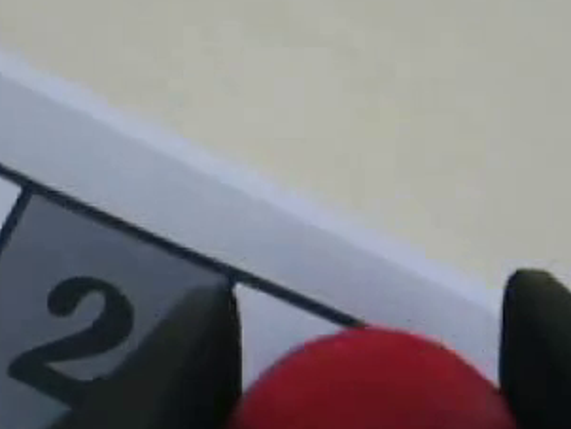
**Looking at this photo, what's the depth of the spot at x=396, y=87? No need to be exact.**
approx. 0.19 m

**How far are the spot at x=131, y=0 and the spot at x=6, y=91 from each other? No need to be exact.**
approx. 0.03 m

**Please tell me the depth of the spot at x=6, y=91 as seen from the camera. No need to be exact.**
approx. 0.19 m

